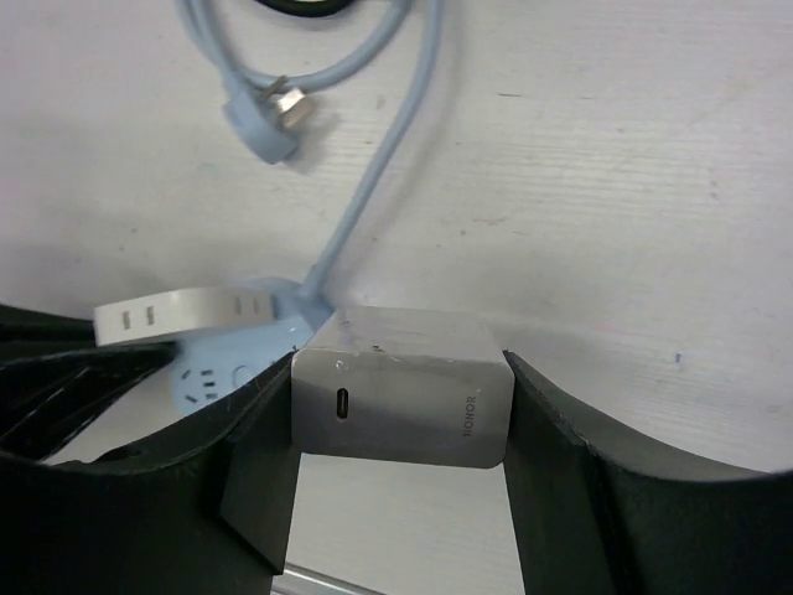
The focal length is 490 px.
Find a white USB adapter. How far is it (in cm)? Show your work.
Pixel: (394, 384)
Edge pixels: (293, 376), (511, 393)
Span in pixels = √((511 - 293)² + (393 - 376)²) = 219 px
True span ≈ 5.4 cm
Distance from the camera = focal length · true span / span in pixels = 490 · 5.4 / 219 = 12.1 cm
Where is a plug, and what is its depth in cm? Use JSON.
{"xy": [265, 120], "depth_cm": 22.5}
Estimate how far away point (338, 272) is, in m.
0.26
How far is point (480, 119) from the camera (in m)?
0.23
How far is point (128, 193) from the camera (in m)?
0.29
